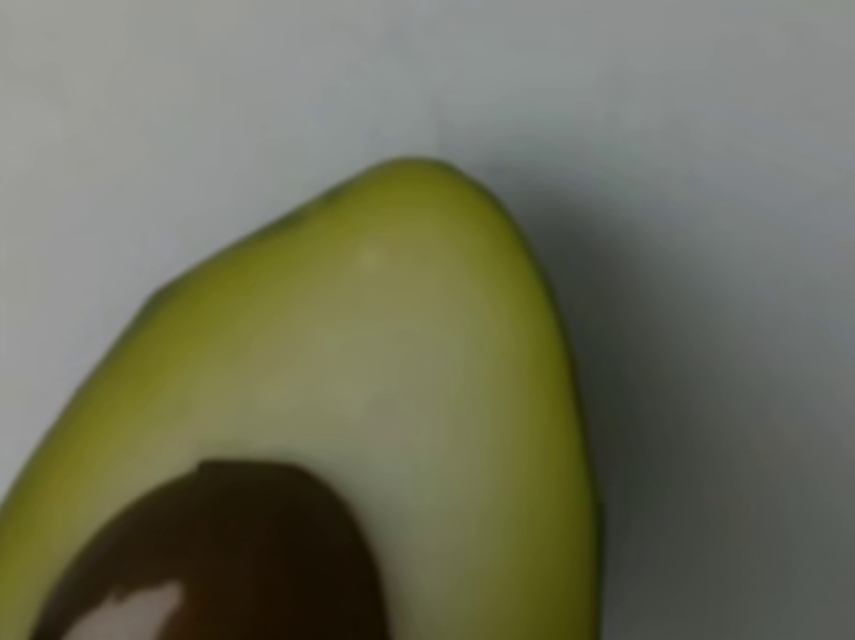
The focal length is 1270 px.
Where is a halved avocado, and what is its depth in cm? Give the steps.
Position in the image: (330, 420)
Opposite edges: (7, 498), (593, 498)
Apparent span = 593 − 7 = 586 px
Physical span ≈ 5.5 cm
Distance = focal length × physical span / apparent span = 1270 × 5.5 / 586 = 11.9 cm
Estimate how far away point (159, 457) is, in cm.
11.3
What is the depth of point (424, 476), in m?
0.108
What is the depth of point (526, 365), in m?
0.109
